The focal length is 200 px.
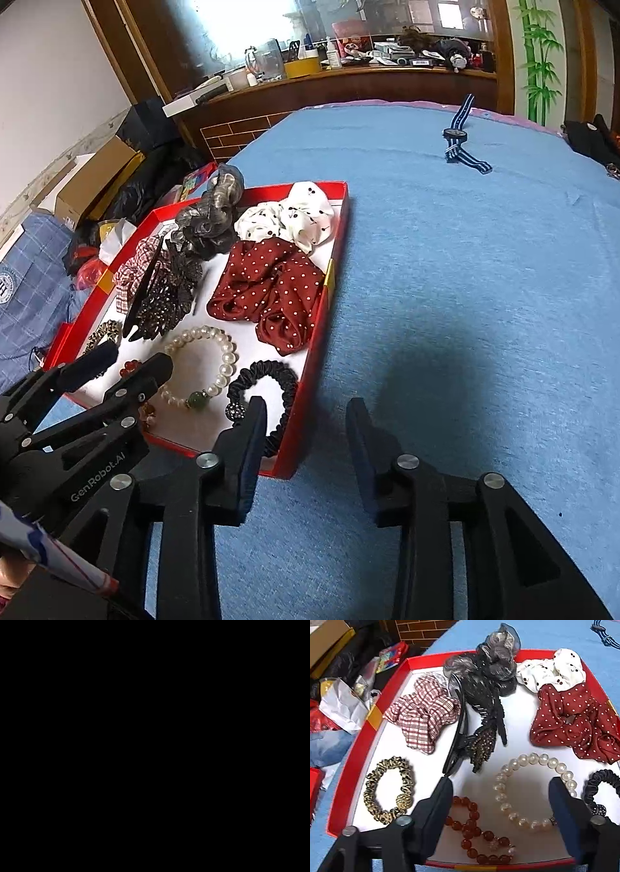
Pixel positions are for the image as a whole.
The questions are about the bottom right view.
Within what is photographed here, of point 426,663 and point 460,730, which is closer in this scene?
point 460,730

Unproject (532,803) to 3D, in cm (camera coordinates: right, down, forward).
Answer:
(5.2, 4.7, 14.7)

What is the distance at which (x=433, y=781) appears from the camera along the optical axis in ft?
0.576

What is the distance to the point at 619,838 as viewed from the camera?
0.182ft

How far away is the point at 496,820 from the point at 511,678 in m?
0.152

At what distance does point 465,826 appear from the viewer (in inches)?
5.57

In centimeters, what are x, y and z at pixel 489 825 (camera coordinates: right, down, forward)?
(1.7, 6.1, 14.3)

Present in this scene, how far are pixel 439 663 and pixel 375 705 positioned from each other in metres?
0.125

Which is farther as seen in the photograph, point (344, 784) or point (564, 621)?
point (564, 621)

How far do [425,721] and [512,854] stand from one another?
0.130 meters

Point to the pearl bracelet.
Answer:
[531,791]

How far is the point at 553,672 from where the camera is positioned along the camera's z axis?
0.206m

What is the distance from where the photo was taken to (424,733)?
17.7 centimetres

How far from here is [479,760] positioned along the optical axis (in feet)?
0.528

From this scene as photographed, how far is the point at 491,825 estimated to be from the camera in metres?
0.143

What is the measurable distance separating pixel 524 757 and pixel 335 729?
2.613 feet

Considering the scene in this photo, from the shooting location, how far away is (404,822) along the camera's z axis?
77 millimetres

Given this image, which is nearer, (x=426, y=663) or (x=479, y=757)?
(x=479, y=757)
